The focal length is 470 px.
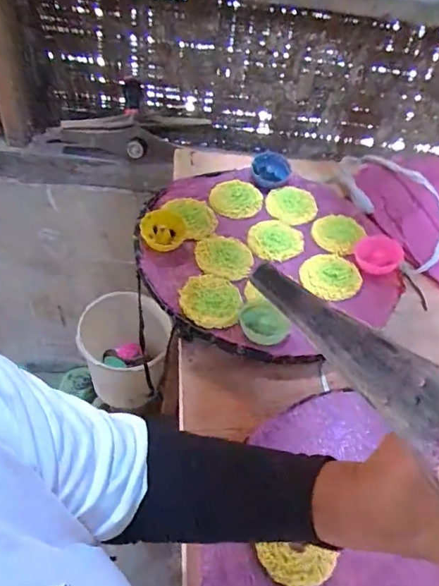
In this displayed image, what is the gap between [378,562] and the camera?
18.25 inches

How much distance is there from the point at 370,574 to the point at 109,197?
35.96 inches

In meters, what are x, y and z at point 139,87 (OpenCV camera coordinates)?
(-0.181, -0.458, 1.057)

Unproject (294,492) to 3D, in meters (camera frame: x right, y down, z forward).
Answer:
(0.053, 0.142, 0.333)

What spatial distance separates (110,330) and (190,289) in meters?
0.672

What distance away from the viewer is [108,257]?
49.08 inches

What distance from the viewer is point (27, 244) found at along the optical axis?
3.864 feet

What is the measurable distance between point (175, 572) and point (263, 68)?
3.991 ft

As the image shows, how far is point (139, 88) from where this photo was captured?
1.059 metres

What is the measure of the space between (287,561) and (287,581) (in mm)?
16

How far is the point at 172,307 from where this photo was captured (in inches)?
22.30

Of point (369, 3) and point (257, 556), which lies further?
point (369, 3)

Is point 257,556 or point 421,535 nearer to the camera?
point 421,535

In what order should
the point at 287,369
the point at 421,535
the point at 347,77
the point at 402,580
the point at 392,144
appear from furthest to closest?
the point at 392,144, the point at 347,77, the point at 287,369, the point at 402,580, the point at 421,535

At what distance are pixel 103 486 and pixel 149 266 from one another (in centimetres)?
33.6

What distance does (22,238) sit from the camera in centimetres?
116.4

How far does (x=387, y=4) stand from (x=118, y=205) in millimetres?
676

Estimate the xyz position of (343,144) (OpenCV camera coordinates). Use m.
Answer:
(0.287, -0.343, 1.123)

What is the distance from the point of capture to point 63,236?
118.0 cm

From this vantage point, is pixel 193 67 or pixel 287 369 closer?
pixel 287 369

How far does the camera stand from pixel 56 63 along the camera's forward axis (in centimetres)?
102.4

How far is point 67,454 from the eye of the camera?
293mm

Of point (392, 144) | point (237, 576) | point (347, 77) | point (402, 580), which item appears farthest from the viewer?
point (392, 144)
